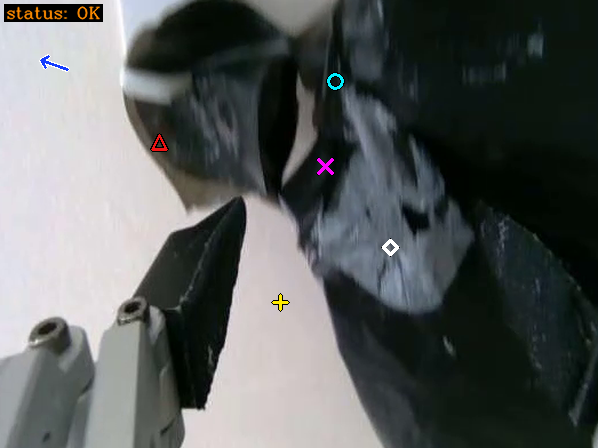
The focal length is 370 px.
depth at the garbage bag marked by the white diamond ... 13.0 centimetres.
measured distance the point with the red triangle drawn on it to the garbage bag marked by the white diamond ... 9.0 centimetres.
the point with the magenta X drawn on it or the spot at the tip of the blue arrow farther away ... The spot at the tip of the blue arrow.
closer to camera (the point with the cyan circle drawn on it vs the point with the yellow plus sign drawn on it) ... The point with the cyan circle drawn on it.
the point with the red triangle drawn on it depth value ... 14.1 centimetres.
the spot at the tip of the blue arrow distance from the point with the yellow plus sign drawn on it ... 15.9 centimetres.
